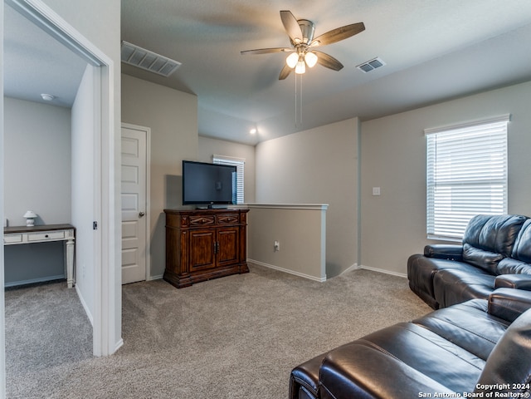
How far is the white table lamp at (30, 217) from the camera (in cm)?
332.2
